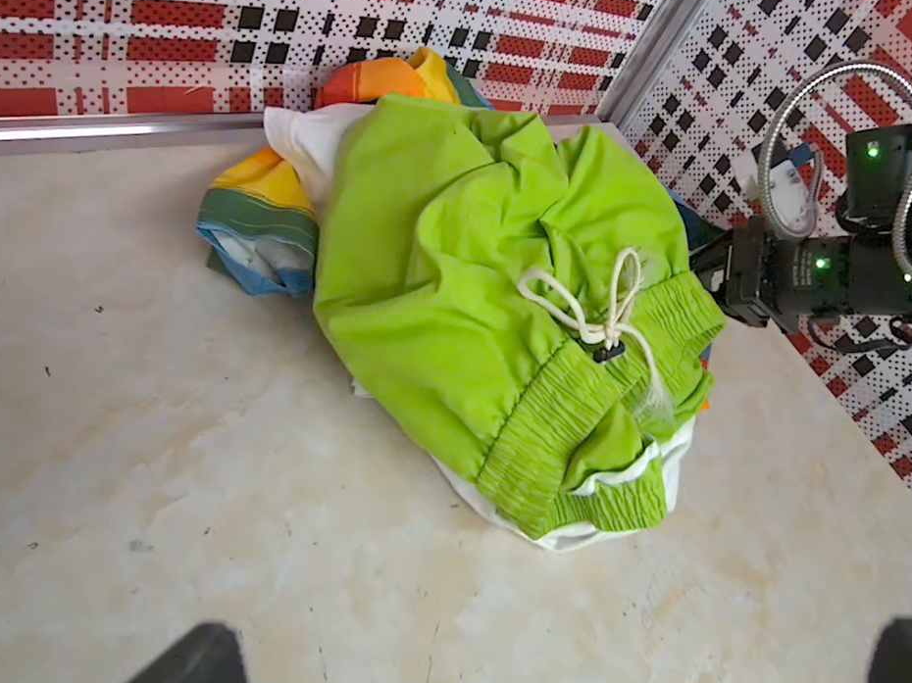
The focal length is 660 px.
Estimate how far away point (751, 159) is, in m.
0.822
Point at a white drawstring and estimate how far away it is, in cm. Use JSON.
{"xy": [598, 333], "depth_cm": 39.9}
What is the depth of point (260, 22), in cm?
56.0
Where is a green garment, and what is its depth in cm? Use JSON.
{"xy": [461, 207], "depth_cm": 38.4}
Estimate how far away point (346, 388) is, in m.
0.462
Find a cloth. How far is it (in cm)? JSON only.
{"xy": [259, 227], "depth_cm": 42.6}
